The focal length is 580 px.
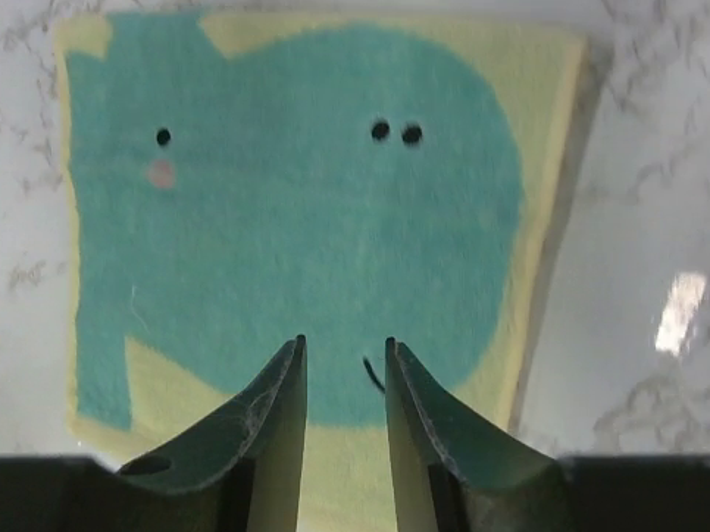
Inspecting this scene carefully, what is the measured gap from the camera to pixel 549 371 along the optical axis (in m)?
0.226

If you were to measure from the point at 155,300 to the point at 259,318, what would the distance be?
0.214 ft

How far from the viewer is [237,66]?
0.262 metres

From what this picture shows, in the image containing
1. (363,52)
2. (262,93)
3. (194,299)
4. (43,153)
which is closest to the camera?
(363,52)

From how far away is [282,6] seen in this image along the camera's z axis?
25.6cm

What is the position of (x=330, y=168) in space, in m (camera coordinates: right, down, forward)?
(-0.011, -0.042, 0.247)

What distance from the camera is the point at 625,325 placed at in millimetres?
213

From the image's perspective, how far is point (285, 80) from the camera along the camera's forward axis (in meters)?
0.251

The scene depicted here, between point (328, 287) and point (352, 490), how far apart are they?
9.8 centimetres

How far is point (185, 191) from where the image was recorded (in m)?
0.280

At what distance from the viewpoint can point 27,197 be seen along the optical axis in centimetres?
34.1

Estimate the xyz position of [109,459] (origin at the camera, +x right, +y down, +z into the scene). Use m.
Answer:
(-0.147, 0.116, 0.338)

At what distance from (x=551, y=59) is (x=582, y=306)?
0.093m

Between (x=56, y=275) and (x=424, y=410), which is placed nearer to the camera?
(x=424, y=410)

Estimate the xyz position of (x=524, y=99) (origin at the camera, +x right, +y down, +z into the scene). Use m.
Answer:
(0.063, -0.062, 0.216)

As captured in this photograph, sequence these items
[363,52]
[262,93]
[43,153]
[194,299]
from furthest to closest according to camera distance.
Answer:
[43,153], [194,299], [262,93], [363,52]

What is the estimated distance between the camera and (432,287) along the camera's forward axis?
9.20 inches

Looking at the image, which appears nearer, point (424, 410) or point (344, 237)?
point (424, 410)

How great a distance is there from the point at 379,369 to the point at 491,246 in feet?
0.237

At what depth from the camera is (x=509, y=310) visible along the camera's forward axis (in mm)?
225

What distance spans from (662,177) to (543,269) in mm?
52

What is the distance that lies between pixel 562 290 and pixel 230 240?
15.0cm

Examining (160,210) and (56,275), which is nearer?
(160,210)
